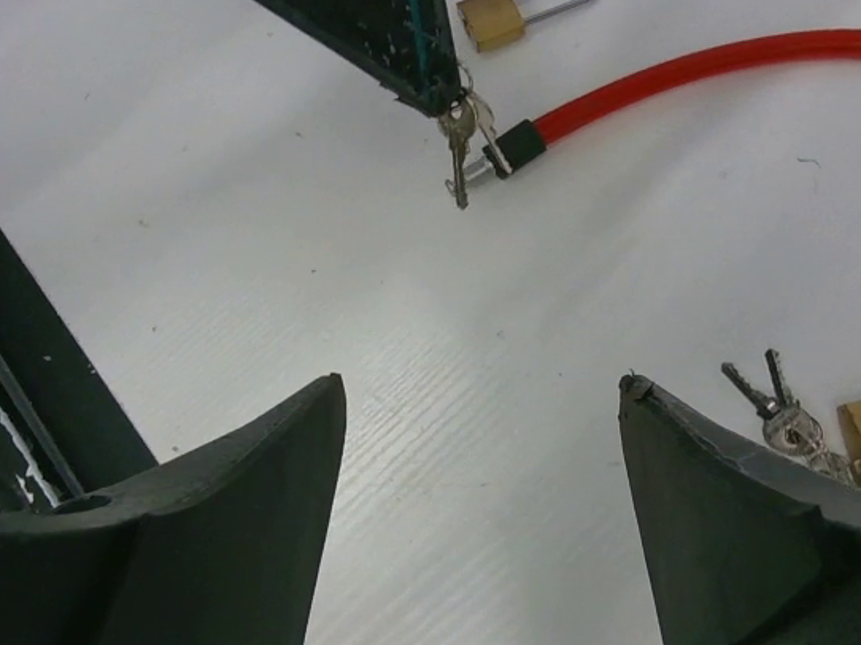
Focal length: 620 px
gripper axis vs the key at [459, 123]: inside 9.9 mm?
nope
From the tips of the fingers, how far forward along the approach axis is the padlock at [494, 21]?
8.9 in
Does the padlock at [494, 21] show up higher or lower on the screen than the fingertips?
higher
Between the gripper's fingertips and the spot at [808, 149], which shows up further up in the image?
the spot at [808, 149]
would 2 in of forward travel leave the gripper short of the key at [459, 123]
yep
